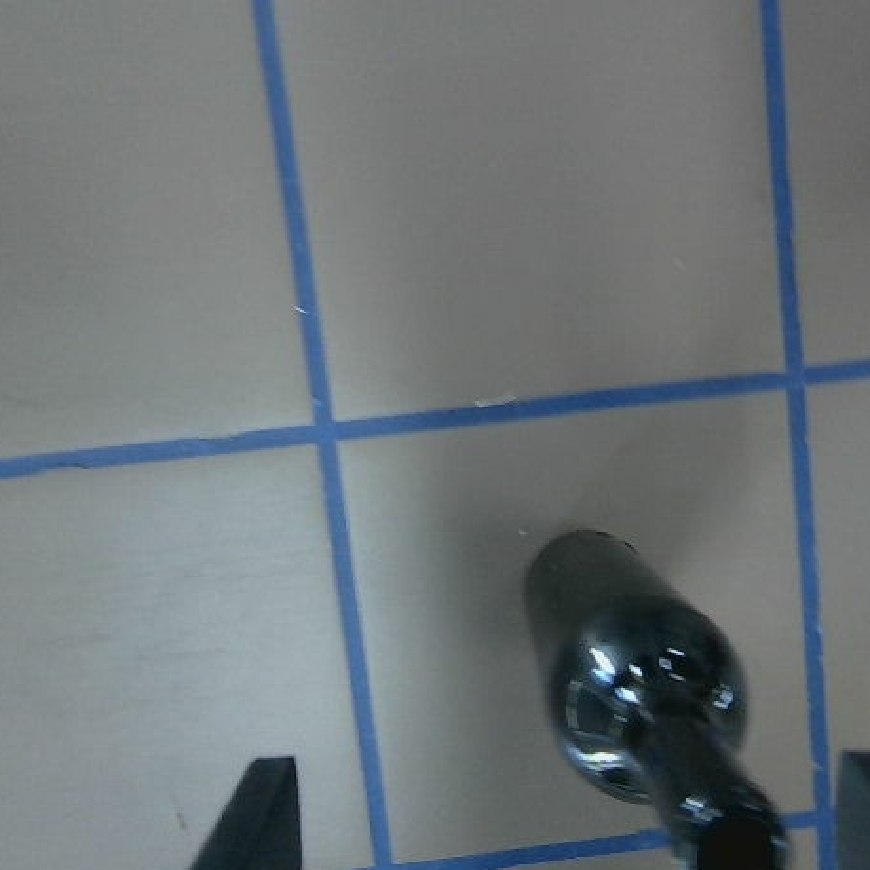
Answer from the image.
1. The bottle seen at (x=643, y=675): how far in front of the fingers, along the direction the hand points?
approximately 0.132 m
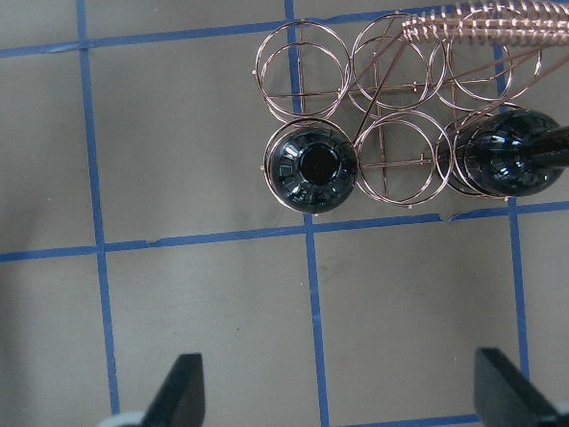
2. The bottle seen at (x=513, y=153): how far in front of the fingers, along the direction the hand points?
approximately 0.190 m
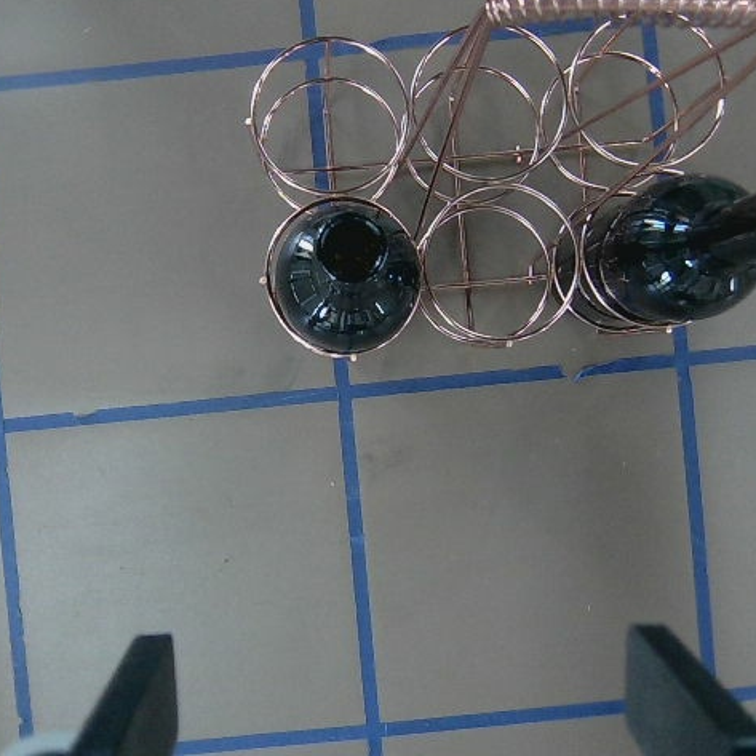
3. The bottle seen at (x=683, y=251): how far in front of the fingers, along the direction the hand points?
approximately 0.189 m
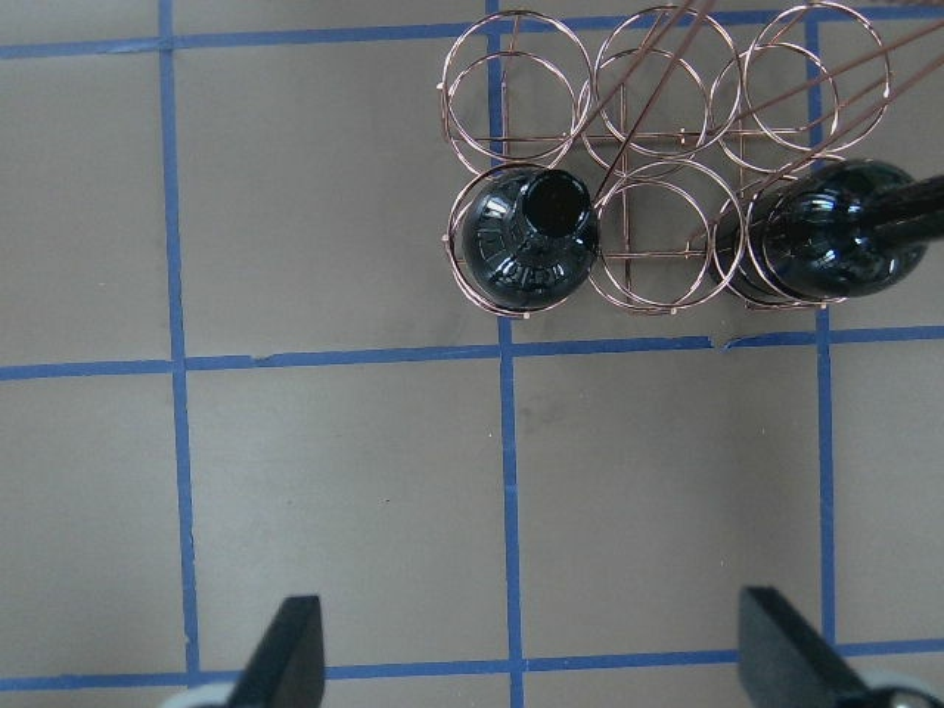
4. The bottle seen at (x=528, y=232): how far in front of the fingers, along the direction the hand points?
approximately 0.108 m
